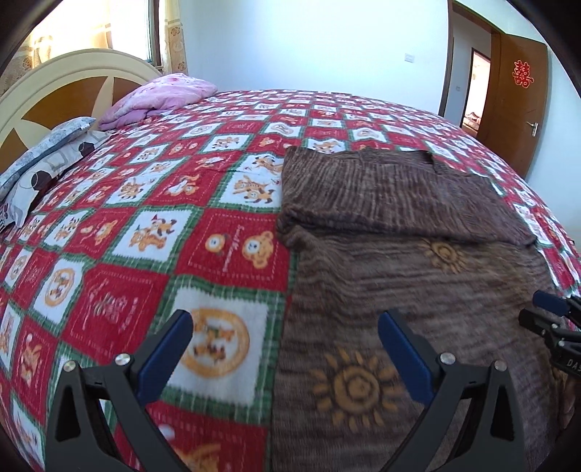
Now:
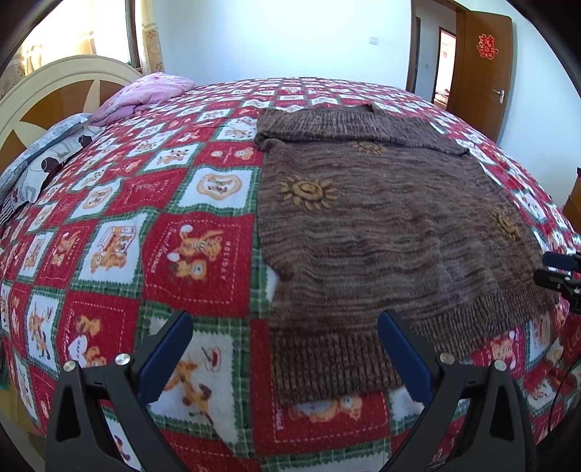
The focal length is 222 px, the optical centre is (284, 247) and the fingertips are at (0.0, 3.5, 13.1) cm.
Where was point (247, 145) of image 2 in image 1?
[265, 223]
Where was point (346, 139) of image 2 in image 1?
[415, 234]
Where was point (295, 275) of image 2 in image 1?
out of view
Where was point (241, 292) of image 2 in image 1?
out of view
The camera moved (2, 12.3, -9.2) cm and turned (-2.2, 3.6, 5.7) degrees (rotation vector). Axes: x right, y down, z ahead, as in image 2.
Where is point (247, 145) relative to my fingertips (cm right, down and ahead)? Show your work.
Same point in image 1: (265, 223)
Lens distortion: too large to triangulate
Estimated depth ≈ 29.8 cm
Right of the camera ≈ -5.3 cm
Down from the camera ≈ -15.0 cm
From the fingertips = (right, down, depth) − fingertips = (-5.3, -15.0, 29.8) − (0.0, 3.5, 13.1) = (-5.3, -18.5, 16.7) cm
Would closing now pinch that exact spot? no
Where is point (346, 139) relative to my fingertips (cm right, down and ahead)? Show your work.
Same point in image 1: (415, 234)
Lens distortion: too large to triangulate
Estimated depth ≈ 28.2 cm
Right of the camera ≈ 9.0 cm
Down from the camera ≈ -15.5 cm
From the fingertips = (right, down, depth) − fingertips = (9.0, -15.5, 28.2) − (0.0, 3.5, 13.1) = (9.0, -19.0, 15.1) cm
Would closing now pinch that exact spot? no
